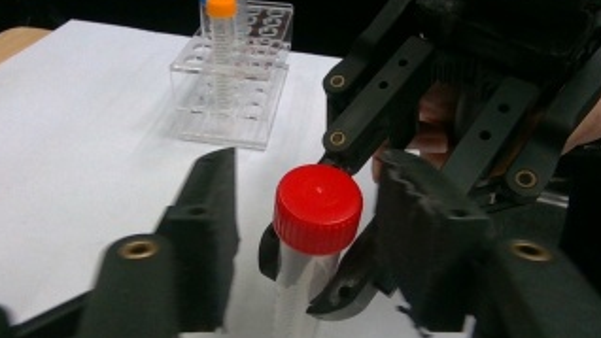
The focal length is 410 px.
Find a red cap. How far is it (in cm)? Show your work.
Location: (318, 195)
Edges: (318, 165), (318, 253)
Apparent size = 253 - 165 = 88 px
Physical size ≈ 2.3 cm
Distance from the camera = focal length * physical size / apparent size = 410 * 2.3 / 88 = 10.7 cm
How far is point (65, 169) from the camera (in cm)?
33.2
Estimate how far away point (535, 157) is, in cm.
11.1
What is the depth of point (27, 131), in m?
0.37
